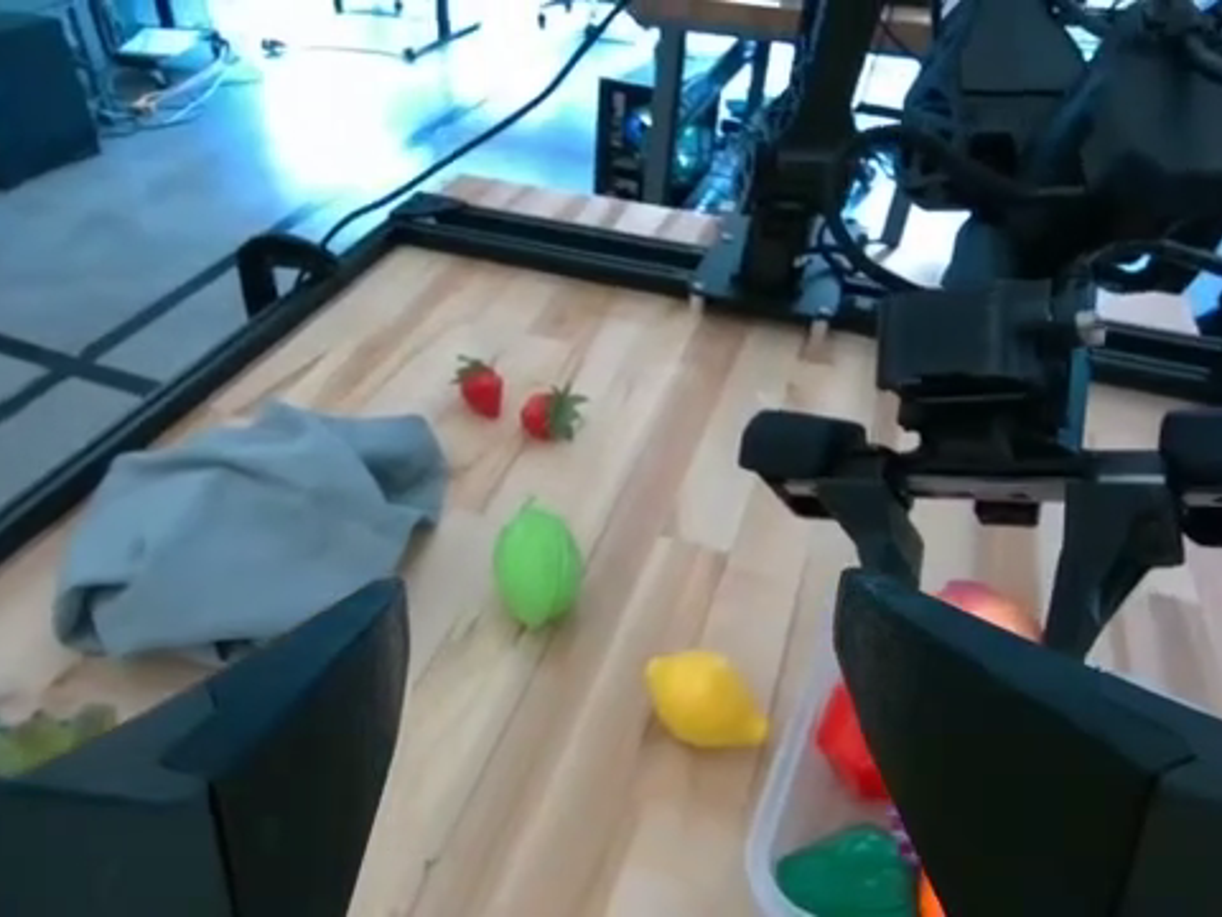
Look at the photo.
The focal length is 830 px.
the grey cloth depth (from camera):
446 mm.
the green fruit at 538,548 est. width:
47 mm.
real length of the green fruit at 538,548:
66 mm.
